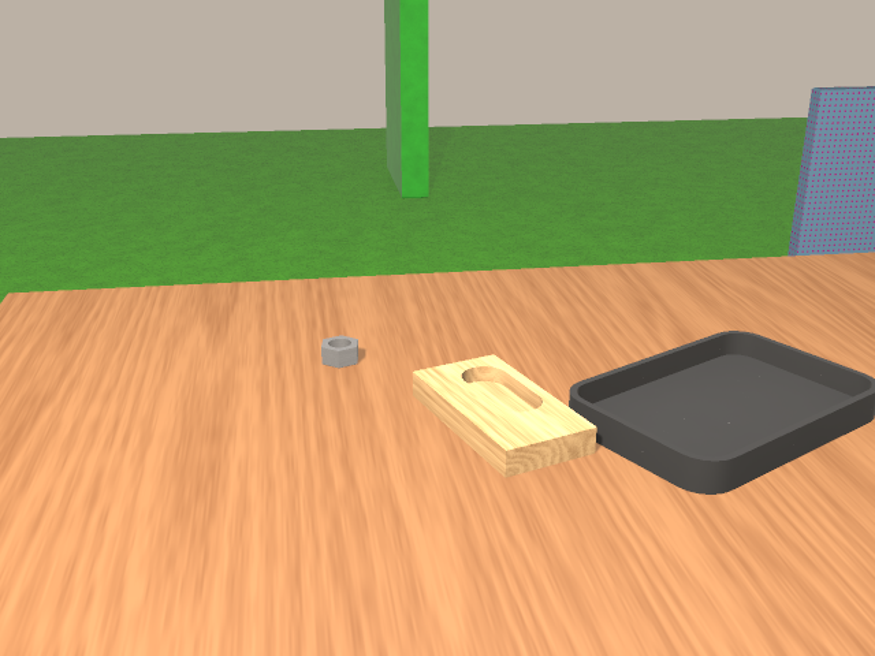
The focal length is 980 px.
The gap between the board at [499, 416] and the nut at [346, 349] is 5.0 centimeters.
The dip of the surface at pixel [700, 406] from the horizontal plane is 0 deg.
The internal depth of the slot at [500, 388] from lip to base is 0.8 centimeters.
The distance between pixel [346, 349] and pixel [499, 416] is 11.5 centimeters.
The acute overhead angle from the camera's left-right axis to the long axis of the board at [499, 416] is 63 deg.
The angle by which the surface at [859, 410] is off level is 90 deg.
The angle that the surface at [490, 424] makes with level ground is 1 deg.
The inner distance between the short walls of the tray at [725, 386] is 12.9 centimeters.
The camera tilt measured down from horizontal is 22 deg.
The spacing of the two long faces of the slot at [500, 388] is 2.4 centimeters.
